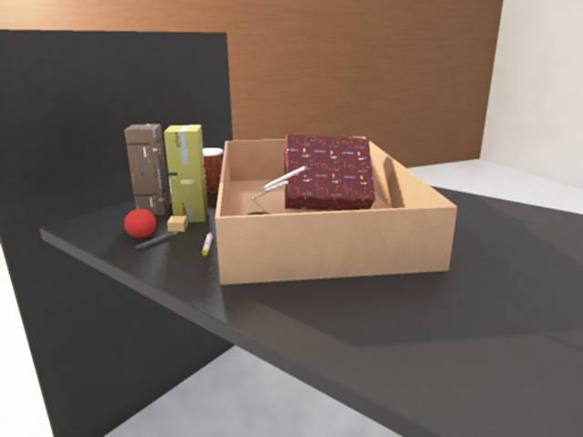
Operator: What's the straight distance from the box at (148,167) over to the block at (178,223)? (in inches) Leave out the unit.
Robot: 6.4
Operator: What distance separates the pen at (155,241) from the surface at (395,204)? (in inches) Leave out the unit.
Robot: 21.2
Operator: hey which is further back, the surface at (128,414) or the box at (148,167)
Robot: surface at (128,414)
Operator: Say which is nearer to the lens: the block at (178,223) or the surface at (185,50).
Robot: block at (178,223)
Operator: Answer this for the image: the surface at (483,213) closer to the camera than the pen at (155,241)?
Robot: no
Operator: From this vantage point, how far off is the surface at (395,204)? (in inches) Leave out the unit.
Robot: 40.7
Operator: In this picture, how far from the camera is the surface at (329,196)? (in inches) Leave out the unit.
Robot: 39.0
